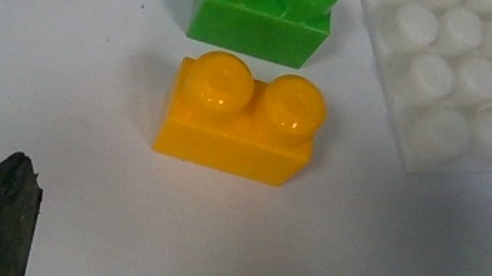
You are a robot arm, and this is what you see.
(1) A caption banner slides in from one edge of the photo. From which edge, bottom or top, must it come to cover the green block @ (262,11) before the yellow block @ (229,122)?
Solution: top
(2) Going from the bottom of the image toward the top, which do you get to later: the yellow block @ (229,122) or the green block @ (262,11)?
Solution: the green block
